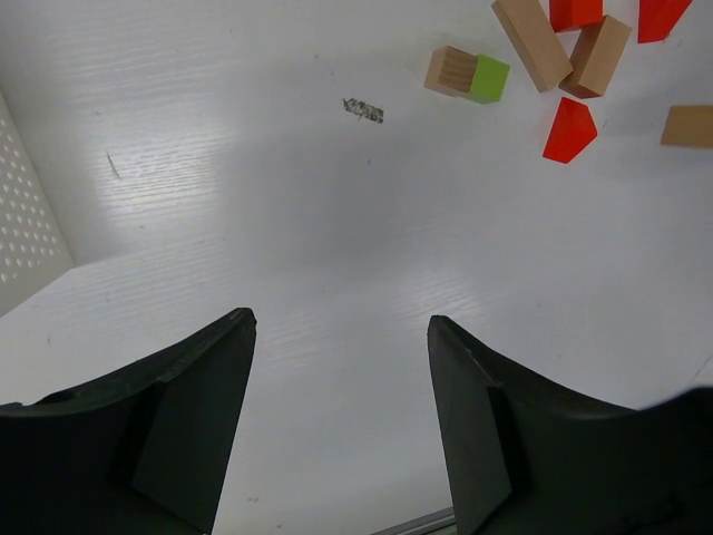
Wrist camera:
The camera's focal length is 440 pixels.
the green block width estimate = 2.4 cm
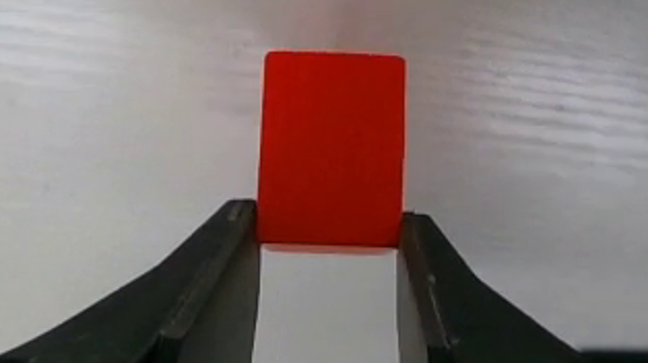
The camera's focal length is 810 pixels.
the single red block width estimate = 2.5 cm
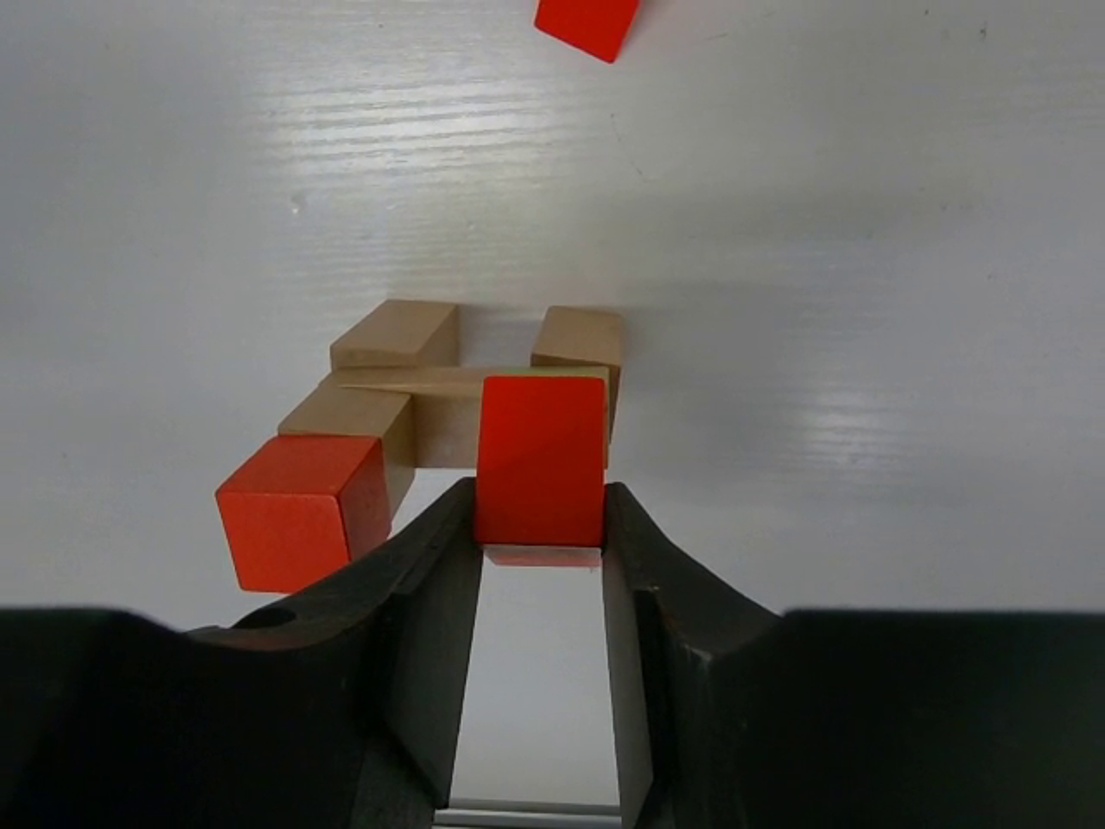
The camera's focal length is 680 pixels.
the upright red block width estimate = 2.5 cm
